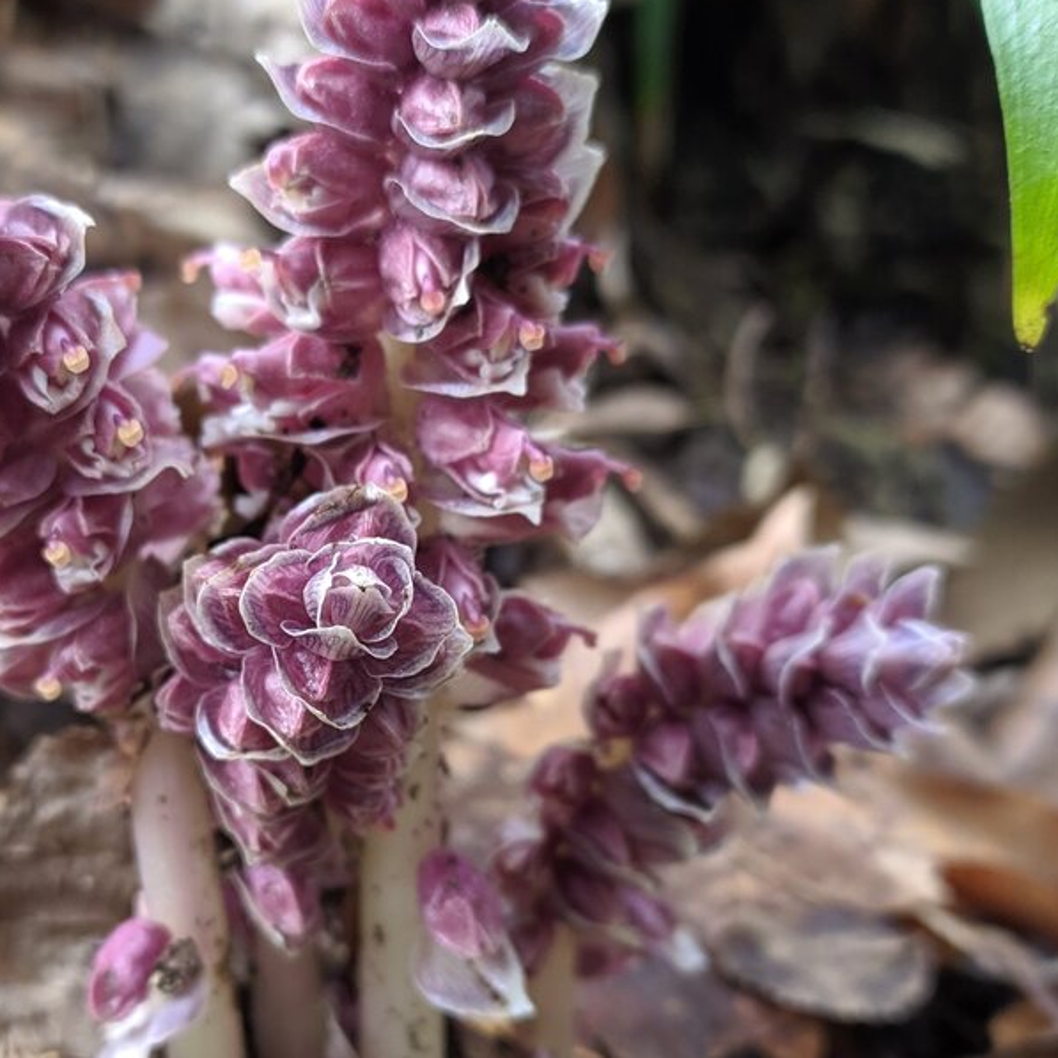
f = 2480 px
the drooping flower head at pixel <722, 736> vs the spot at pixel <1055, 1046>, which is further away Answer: the spot at pixel <1055, 1046>
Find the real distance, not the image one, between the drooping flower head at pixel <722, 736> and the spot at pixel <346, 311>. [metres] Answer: 0.053 metres
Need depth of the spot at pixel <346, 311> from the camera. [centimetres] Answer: 20.4 centimetres
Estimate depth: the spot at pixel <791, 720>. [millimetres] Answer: 222 millimetres
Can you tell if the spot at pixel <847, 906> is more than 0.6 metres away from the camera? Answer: no
